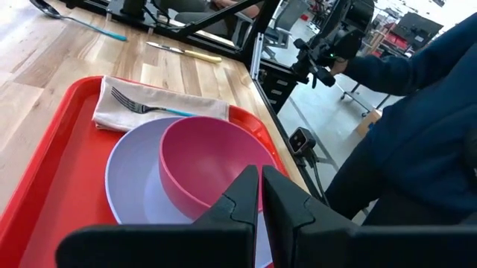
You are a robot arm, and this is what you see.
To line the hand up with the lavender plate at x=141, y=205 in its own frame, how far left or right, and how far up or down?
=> 126 mm left, 119 mm down
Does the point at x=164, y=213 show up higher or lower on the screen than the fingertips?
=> lower
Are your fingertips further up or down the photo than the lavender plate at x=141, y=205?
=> up
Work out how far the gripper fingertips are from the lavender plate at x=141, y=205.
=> 224 mm
